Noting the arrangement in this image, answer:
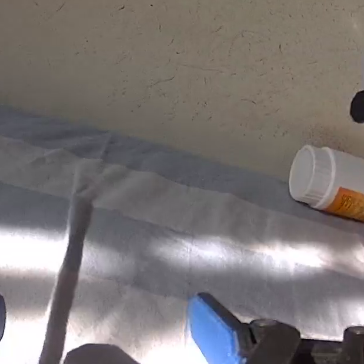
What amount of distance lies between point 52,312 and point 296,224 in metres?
0.20

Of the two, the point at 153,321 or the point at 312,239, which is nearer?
the point at 153,321

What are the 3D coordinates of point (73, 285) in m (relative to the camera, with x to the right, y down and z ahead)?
(-0.052, 0.050, 0.206)

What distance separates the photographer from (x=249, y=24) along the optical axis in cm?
32.2

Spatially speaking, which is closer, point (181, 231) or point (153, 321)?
point (153, 321)

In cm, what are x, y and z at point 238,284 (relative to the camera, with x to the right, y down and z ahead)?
(3.3, 5.7, 24.2)

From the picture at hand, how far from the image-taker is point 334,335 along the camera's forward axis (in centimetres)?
22.7

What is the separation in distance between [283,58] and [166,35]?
3.69 inches

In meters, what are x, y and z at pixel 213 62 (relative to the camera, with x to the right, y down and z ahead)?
(0.027, -0.094, 0.339)

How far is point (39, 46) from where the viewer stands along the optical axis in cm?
33.2

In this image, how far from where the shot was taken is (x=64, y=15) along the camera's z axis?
319mm

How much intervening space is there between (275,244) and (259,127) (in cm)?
11.7

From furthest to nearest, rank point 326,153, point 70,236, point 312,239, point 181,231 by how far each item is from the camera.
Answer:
1. point 326,153
2. point 312,239
3. point 181,231
4. point 70,236

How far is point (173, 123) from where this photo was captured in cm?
36.6

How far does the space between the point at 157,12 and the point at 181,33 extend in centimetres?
2.4

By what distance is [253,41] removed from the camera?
12.95 inches

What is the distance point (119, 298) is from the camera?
8.17 inches

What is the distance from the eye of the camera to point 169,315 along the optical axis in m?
0.21

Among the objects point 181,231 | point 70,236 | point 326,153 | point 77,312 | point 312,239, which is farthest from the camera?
point 326,153

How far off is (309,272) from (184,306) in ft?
0.33

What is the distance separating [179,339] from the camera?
19.7cm

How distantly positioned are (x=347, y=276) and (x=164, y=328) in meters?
0.14

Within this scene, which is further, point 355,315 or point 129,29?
point 129,29
